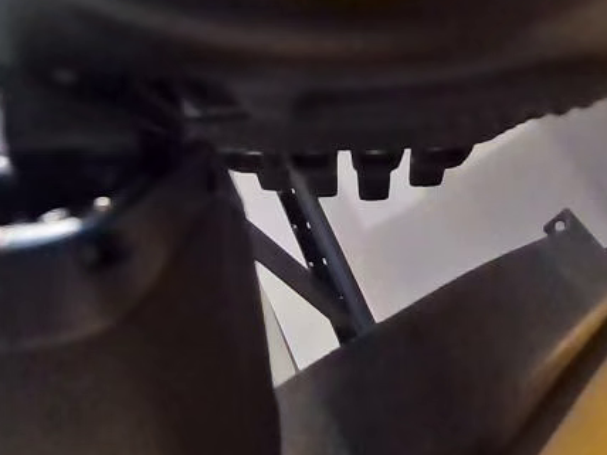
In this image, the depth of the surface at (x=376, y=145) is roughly 0.070 m.
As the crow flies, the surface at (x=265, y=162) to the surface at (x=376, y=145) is 0.035 m.
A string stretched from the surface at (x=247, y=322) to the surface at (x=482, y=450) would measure 0.067 m.
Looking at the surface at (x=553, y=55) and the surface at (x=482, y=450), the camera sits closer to the surface at (x=553, y=55).
